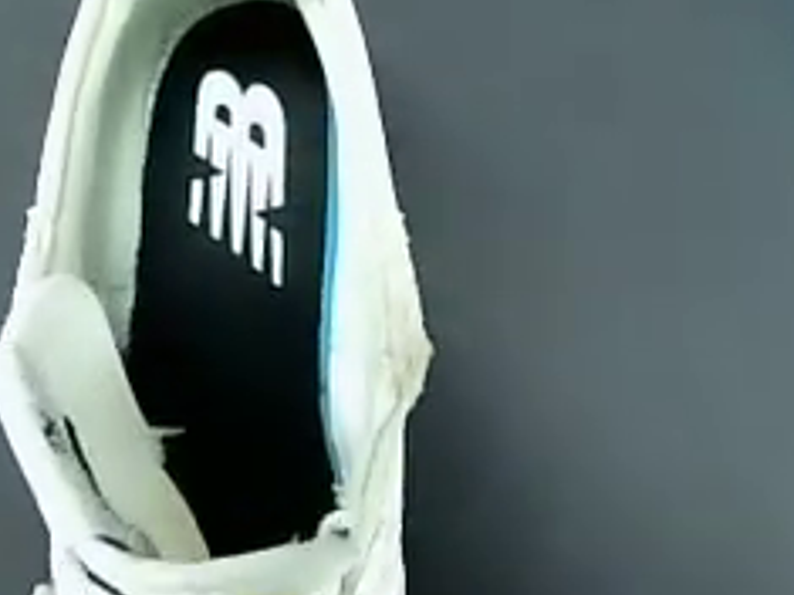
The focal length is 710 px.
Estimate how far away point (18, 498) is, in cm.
22.7
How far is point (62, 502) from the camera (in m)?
0.128
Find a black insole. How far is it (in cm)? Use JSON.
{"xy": [231, 248], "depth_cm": 19.3}
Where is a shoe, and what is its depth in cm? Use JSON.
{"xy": [207, 363], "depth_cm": 19.7}
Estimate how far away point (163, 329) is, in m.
0.198
